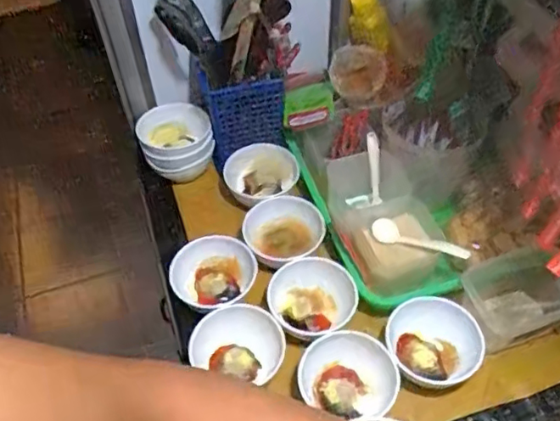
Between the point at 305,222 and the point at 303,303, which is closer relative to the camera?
the point at 303,303

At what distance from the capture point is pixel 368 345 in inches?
22.82

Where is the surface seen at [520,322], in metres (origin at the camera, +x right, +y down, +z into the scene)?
(0.248, 0.116, 0.589)

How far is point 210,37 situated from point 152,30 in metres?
0.07

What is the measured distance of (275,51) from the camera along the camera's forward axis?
0.69 metres

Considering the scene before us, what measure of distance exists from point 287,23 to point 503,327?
43.0 cm

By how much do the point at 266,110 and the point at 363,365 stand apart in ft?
1.08

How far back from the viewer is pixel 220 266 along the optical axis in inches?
25.88

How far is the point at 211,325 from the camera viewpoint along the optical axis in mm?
592

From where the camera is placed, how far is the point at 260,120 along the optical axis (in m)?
0.72

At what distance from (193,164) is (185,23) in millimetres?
174

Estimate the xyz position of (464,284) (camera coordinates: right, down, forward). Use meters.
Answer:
(0.193, 0.078, 0.598)

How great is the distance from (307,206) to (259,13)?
0.759 ft

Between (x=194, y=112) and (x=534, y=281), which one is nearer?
(x=534, y=281)

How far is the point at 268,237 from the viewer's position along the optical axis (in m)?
0.70

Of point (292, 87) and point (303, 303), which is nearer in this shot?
point (303, 303)

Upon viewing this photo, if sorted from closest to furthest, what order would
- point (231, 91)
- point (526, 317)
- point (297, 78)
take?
point (526, 317) → point (231, 91) → point (297, 78)

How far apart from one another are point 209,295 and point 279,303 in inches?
3.27

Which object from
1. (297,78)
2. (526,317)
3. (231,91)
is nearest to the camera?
(526,317)

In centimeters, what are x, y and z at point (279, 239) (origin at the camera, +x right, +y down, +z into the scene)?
(-0.1, 3.6, 70.8)

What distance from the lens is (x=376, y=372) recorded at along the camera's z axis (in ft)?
1.92

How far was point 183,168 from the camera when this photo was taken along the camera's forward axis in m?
0.74

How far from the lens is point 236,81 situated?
69.7 centimetres
